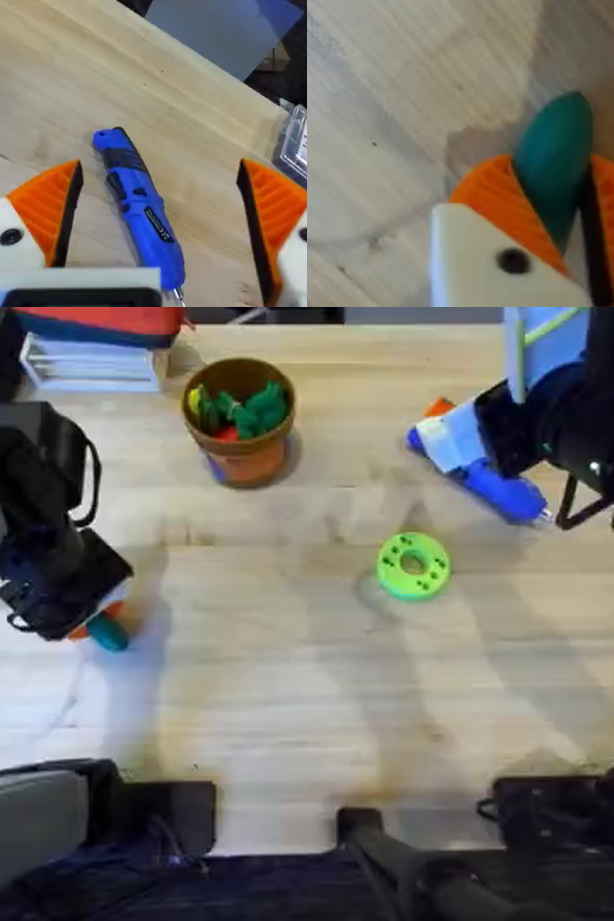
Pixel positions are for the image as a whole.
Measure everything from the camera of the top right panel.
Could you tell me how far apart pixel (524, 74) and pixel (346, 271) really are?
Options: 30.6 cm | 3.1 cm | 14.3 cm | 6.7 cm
14.3 cm

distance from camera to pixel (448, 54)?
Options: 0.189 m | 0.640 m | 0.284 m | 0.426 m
0.189 m

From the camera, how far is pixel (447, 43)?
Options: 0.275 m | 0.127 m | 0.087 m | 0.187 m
0.187 m

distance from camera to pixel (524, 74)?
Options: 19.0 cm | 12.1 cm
19.0 cm

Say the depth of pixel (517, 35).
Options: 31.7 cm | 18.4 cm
18.4 cm

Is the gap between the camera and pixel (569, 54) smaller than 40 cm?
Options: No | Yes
Yes

